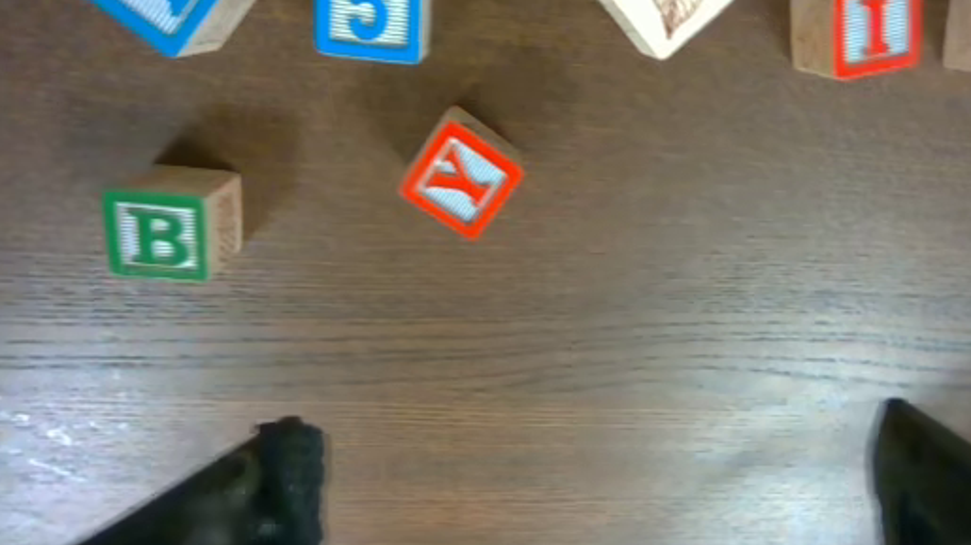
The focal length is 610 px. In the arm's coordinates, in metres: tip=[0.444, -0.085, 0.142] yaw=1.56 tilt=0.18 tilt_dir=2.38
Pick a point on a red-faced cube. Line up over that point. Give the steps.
Red-faced cube: at (460, 181)
Going straight down, the gripper lands at: (526, 195)
Gap right in the picture ~ -0.023 m
Gap up in the picture ~ 0.013 m
Picture right, in the arm's axes = (cos(yaw), sin(yaw)) = (cos(1.56), sin(1.56)) = (0.011, 1.000)
Picture up, in the arm's axes = (-sin(yaw), cos(yaw)) = (-1.000, 0.011)
Move = gap right * picture right + gap up * picture up = -0.023 * (0.011, 1.000) + 0.013 * (-1.000, 0.011) = (-0.013, -0.023) m
New position = tip + move = (0.444, -0.085) + (-0.013, -0.023) = (0.431, -0.108) m
Distance to move = sqrt((-0.013)**2 + (-0.023)**2) = 0.026 m
Lined up before the move (within 0.02 m)? 0.026 >= 0.02, so no
